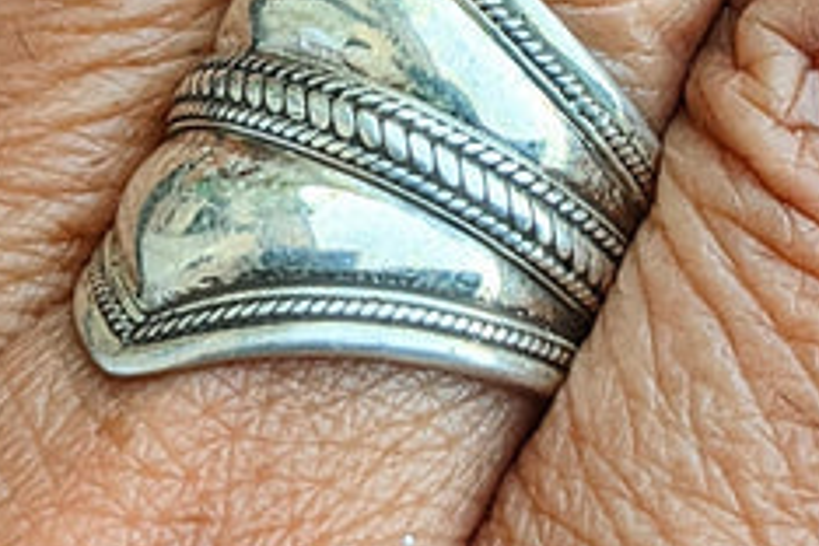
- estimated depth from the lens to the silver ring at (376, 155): 5 inches
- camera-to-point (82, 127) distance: 6 inches
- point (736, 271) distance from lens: 5 inches
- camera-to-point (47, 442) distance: 6 inches
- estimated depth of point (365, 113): 5 inches
